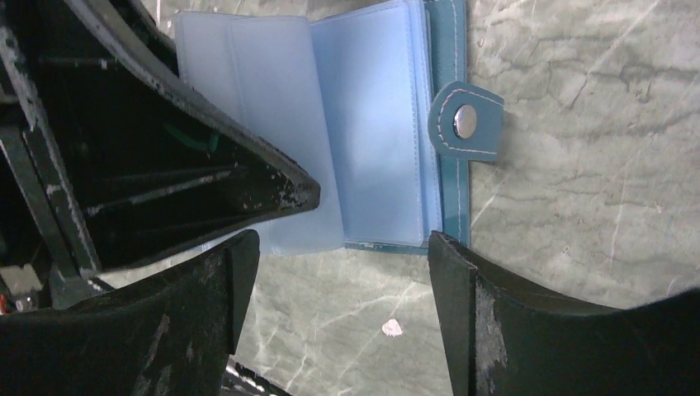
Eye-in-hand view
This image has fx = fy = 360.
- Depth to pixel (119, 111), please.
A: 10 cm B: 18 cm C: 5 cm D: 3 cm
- A
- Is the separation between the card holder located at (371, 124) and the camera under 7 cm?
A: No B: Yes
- A
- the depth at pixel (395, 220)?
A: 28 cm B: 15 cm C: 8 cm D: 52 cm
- B
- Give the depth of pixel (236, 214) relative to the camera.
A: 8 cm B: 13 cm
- B
